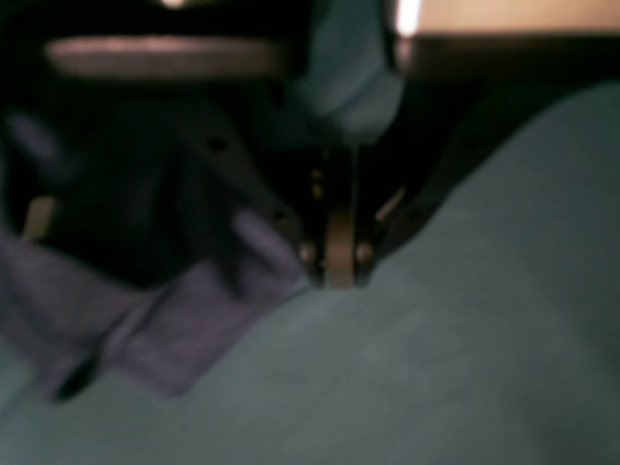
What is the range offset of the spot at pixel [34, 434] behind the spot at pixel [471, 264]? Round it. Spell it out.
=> One inch.
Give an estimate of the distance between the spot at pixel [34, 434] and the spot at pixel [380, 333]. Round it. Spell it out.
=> Eight inches.
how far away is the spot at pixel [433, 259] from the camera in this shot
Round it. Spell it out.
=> Seven inches.
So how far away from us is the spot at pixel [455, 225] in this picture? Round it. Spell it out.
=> Seven inches.
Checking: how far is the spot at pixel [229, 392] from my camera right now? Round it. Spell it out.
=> Seven inches.
